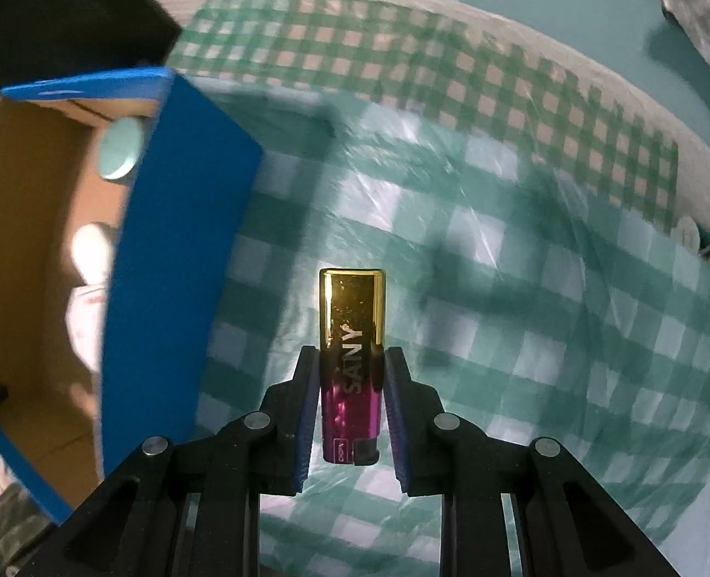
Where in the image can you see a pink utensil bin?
This photo doesn't show any pink utensil bin.
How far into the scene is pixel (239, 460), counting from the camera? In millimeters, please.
around 61mm
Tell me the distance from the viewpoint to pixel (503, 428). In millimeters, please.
around 202mm
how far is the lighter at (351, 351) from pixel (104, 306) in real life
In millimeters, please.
around 99mm
